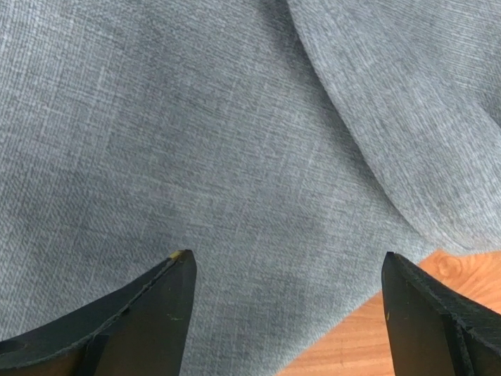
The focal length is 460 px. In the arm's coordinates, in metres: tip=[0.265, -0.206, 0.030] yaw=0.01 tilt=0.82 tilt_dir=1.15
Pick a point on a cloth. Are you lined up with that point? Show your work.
Cloth: at (291, 110)
Spot straight below the gripper: (264, 251)
Gap right in the image ≈ 0.010 m
Gap up in the image ≈ 0.051 m
Image right, in the arm's axes = (cos(yaw), sin(yaw)) = (cos(0.01), sin(0.01)) = (1.000, 0.010)
Image up, in the arm's axes = (-sin(yaw), cos(yaw)) = (-0.010, 1.000)
Move = gap right × image right + gap up × image up = 0.010 × (1.000, 0.010) + 0.051 × (-0.010, 1.000) = (0.009, 0.051) m
Goal = tip + move = (0.265, -0.206) + (0.009, 0.051) = (0.274, -0.155) m
Length of the move = √(0.009² + 0.051²) = 0.052 m
Lined up (within 0.02 m)? 0.052 ≥ 0.02, so no
